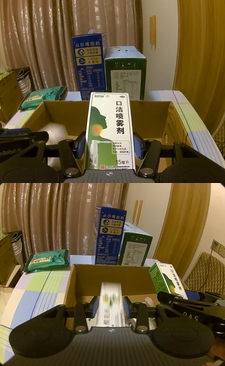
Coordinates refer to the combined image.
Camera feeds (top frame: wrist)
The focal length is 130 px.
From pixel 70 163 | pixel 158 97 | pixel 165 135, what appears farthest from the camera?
pixel 158 97

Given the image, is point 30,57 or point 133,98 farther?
point 30,57

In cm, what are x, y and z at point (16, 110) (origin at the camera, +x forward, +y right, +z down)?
(96.8, -94.4, 16.2)

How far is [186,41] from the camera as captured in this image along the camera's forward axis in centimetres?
46.6

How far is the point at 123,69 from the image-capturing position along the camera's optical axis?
0.37m

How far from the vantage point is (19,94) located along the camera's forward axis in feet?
3.42

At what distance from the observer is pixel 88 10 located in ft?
3.52

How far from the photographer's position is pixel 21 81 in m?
1.09

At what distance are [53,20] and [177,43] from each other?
120.2 centimetres

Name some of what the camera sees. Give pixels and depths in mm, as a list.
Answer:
- open cardboard box [165, 119]: 287 mm
- spray box [109, 130]: 112 mm

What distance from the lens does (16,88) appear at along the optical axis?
100.4cm

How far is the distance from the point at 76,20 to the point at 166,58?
0.95 metres

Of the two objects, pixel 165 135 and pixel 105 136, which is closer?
pixel 105 136

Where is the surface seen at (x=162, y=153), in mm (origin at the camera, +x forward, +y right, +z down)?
(77, 36, 44)

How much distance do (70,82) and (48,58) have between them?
38.8cm

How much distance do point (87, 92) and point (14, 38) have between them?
5.106ft

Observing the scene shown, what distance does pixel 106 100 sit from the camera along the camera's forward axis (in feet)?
0.45

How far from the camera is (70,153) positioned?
70mm
